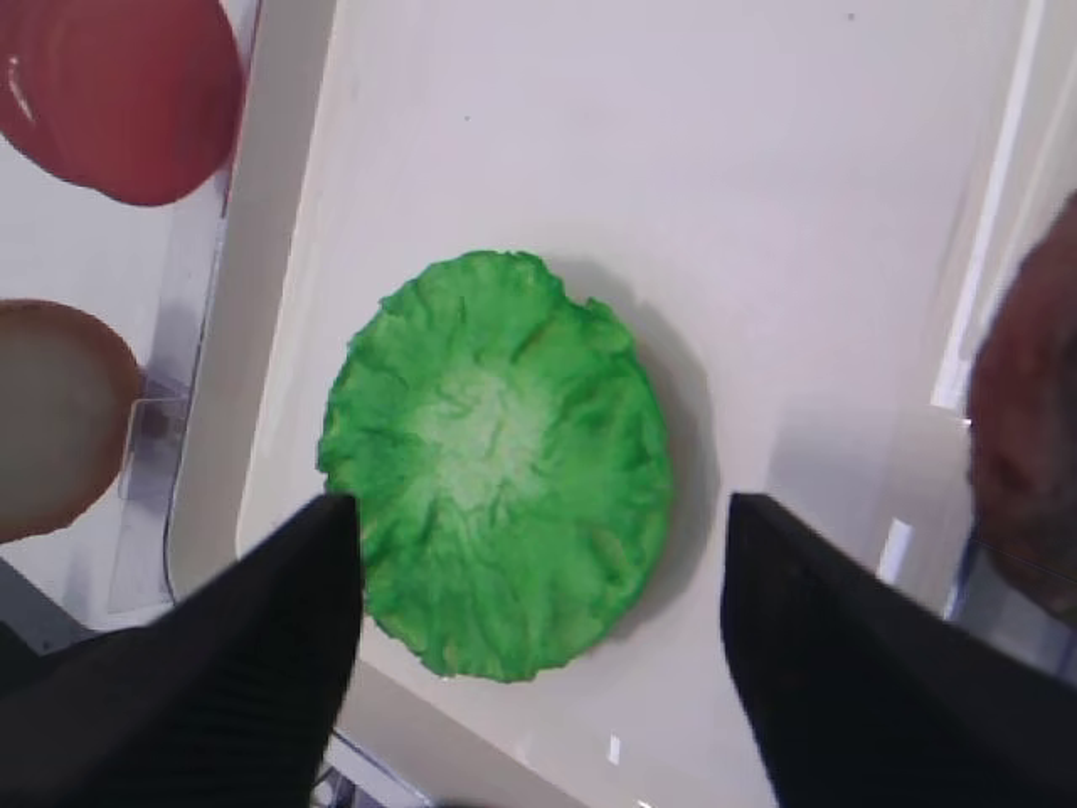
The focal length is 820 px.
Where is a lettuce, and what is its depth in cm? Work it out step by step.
Location: (497, 463)
Opposite edges: (433, 265), (564, 663)
Apparent span = sqrt((564 - 433)**2 + (663 - 265)**2) = 419 px
True span ~ 11.6 cm
Depth = focal length * true span / apparent span = 820 * 11.6 / 419 = 22.7 cm
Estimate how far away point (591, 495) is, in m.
0.21
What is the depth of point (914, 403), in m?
0.20
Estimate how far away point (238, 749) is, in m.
0.08
